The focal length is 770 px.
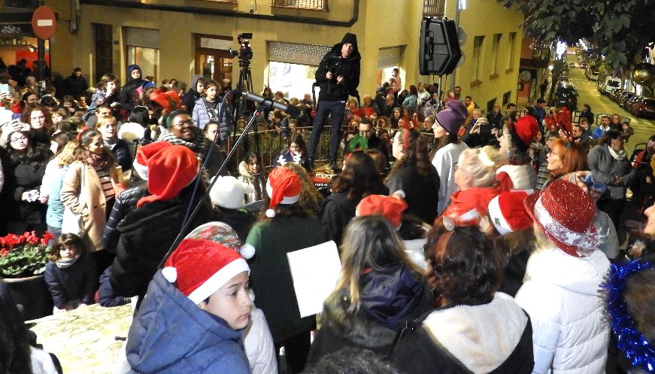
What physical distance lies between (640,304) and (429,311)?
82 centimetres

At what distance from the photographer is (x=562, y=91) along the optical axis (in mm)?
37938

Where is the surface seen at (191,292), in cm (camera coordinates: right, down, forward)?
(-48, 37, 268)

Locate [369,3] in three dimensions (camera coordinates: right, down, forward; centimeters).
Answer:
(109, -476, 1989)

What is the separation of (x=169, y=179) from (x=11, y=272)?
110 inches

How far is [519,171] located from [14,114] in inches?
276

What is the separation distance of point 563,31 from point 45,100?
7.72m

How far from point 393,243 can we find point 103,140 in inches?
174

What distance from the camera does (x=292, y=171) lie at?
4.56 meters

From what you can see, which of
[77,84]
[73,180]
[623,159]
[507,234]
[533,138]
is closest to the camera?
[507,234]

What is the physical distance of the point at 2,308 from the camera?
6.89 feet

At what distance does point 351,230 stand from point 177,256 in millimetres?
1092

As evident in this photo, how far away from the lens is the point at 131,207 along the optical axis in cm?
475

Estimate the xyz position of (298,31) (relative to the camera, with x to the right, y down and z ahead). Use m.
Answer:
(-0.77, -4.18, 20.69)

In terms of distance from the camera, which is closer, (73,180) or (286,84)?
(73,180)

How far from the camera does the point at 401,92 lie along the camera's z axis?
19.8m

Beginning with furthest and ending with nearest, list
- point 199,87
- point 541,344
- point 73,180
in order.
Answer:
point 199,87, point 73,180, point 541,344

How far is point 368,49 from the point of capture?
20344 millimetres

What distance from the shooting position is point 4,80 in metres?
13.2

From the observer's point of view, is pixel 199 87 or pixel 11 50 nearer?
pixel 199 87

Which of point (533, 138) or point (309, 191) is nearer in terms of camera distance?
point (309, 191)

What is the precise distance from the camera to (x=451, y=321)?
2943mm

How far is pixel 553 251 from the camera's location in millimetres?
3432
